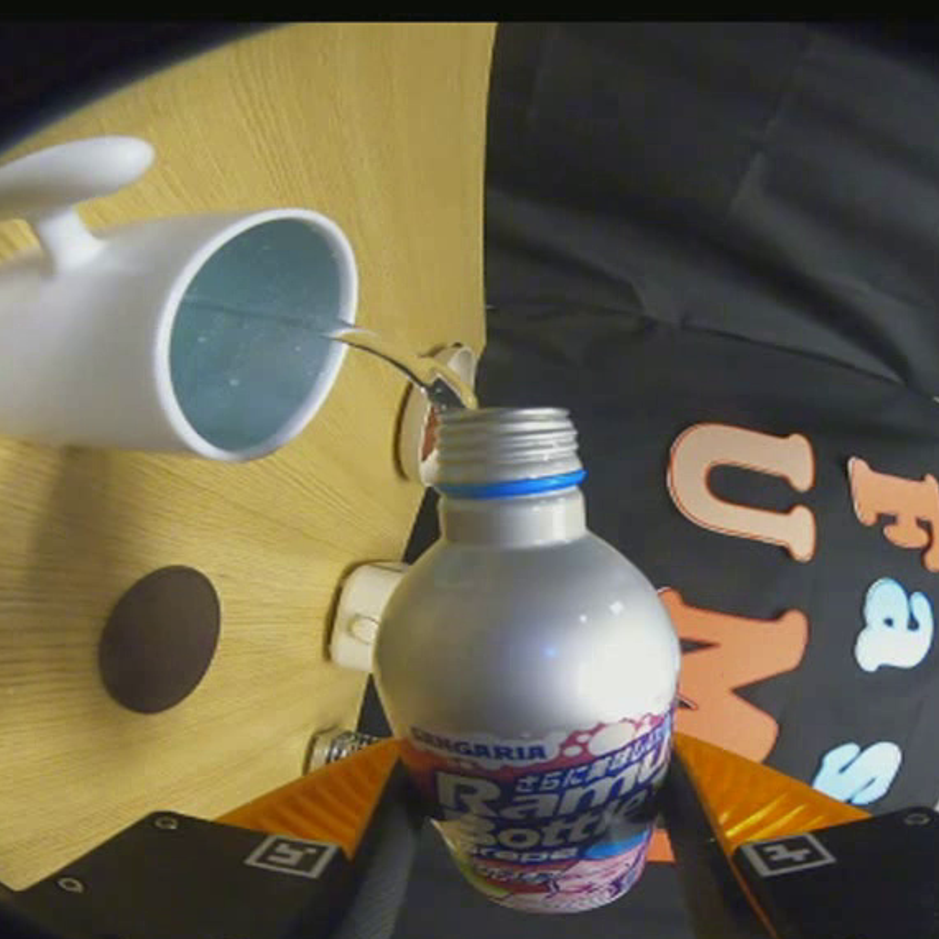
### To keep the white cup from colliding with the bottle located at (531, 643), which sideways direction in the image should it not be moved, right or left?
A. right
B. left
A

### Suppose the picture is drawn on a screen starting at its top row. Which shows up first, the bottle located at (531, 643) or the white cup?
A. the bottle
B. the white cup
B

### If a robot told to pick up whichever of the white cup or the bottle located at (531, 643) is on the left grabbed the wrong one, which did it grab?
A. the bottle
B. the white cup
A

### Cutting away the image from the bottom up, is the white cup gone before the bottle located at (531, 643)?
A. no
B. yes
A

